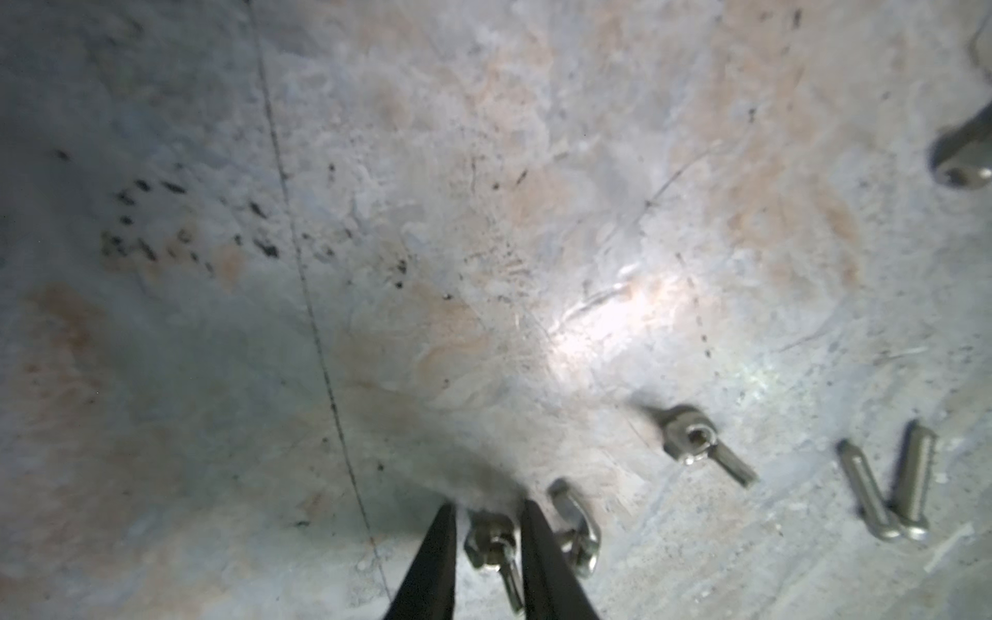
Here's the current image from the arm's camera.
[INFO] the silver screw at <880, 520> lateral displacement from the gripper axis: 12.4 cm to the right
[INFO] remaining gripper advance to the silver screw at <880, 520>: 0.8 cm
